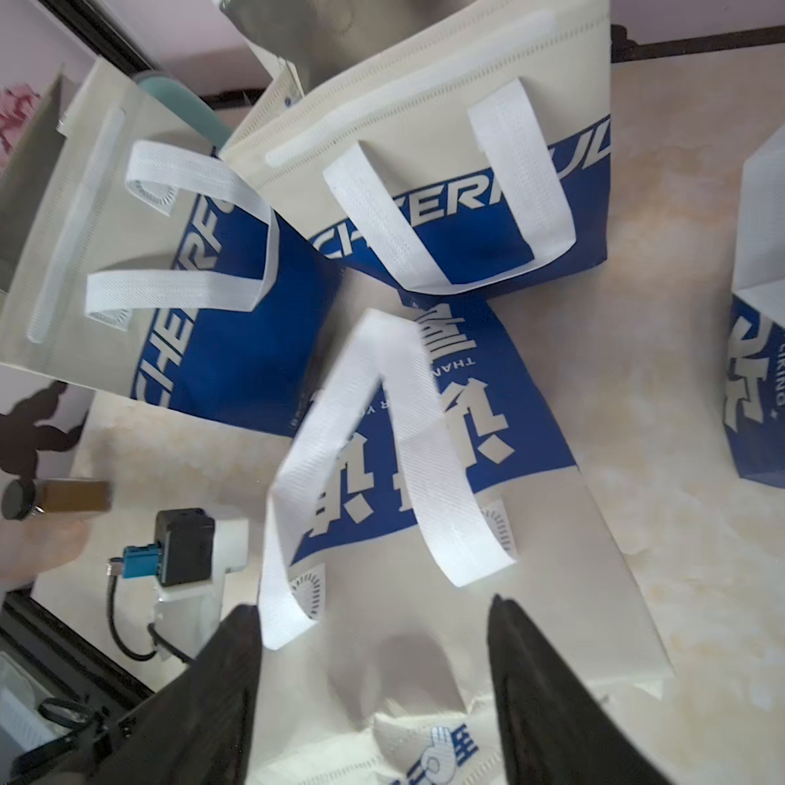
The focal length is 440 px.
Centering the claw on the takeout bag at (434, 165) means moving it 0.03 meters to the right and 0.08 meters up.
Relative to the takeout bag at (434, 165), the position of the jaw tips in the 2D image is lower.
